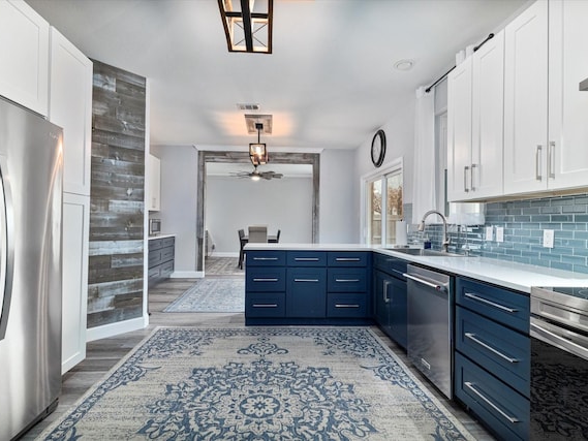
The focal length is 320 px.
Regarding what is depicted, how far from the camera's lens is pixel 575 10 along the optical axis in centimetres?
153

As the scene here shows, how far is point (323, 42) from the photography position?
2.74 metres

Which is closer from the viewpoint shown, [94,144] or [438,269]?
[438,269]

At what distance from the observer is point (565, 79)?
62.2 inches

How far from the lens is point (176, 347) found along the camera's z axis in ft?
9.19

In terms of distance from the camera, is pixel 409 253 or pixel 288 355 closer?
pixel 288 355

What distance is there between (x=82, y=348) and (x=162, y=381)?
778mm

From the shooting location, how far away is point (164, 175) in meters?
6.43

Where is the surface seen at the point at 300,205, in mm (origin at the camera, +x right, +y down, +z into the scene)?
(188, -508, 10663)

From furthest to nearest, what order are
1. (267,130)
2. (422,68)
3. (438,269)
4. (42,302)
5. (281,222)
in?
(281,222)
(267,130)
(422,68)
(438,269)
(42,302)

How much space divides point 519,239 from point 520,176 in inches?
22.9

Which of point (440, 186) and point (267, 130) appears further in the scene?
point (267, 130)

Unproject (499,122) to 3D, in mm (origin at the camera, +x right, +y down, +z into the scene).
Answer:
(1253, -600, 2033)

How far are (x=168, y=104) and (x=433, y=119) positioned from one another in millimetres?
3250

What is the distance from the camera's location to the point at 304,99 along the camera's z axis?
13.2 feet

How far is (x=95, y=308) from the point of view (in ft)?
9.80

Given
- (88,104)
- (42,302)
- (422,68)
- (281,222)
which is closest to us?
(42,302)

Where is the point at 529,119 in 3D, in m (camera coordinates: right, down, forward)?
(1.27, -0.55, 1.80)

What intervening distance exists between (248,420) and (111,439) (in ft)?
2.28

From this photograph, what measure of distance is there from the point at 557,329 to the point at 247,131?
16.0 feet

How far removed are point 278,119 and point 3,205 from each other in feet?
12.5

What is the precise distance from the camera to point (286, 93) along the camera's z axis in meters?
3.81

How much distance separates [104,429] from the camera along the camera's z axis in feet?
5.52
